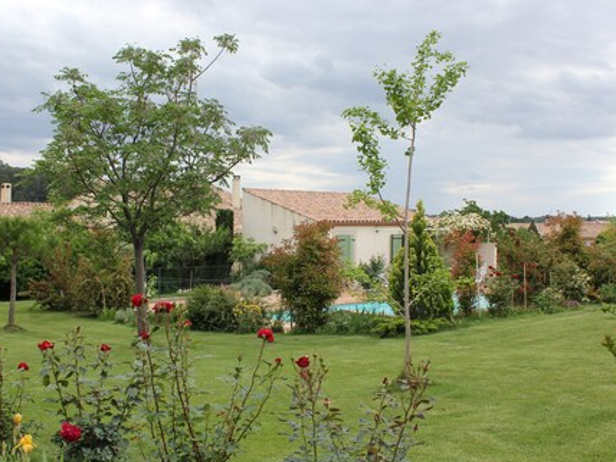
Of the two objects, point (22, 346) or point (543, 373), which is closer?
point (543, 373)

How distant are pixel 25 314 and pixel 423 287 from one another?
15965 millimetres

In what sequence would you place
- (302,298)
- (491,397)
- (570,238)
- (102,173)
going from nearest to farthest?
(491,397) → (102,173) → (302,298) → (570,238)

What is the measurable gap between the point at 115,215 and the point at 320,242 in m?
5.16

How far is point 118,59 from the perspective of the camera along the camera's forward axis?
1277cm

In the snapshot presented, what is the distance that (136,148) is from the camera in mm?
12119

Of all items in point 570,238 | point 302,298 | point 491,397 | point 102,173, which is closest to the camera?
point 491,397

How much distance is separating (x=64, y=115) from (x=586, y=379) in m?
10.2

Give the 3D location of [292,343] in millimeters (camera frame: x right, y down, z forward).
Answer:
(-337, 2482, 13976)

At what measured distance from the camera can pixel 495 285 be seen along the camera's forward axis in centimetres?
1672

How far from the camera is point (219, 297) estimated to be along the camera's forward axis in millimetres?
17050

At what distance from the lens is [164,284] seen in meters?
26.4

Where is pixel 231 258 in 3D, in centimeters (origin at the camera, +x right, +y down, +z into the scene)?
(-344, 123, 2826)

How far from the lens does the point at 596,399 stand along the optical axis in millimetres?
7195

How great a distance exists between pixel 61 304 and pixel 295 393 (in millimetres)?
20317

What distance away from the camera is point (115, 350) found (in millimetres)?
13029

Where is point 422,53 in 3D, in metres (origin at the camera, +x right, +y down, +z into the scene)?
(1.52, -2.35, 8.60)

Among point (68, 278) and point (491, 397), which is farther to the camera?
point (68, 278)

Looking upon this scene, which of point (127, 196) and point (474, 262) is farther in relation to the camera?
point (474, 262)

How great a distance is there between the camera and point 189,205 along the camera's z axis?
13066mm

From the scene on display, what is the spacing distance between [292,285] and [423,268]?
3.27 metres

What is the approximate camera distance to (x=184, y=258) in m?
27.4

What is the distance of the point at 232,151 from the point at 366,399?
271 inches
